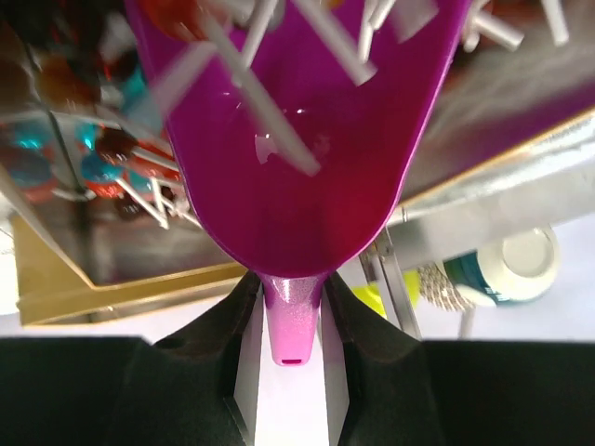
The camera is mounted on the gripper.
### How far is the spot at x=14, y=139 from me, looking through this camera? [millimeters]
117mm

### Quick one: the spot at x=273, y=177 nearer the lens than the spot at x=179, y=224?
yes

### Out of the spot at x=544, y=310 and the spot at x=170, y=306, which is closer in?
the spot at x=170, y=306

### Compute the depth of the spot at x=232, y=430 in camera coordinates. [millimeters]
73mm

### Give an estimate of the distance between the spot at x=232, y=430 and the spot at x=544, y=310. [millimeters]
588mm

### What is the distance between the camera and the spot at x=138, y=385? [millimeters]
37mm

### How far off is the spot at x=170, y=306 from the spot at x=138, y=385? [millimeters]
346mm

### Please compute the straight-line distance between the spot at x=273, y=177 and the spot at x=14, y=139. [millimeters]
85mm

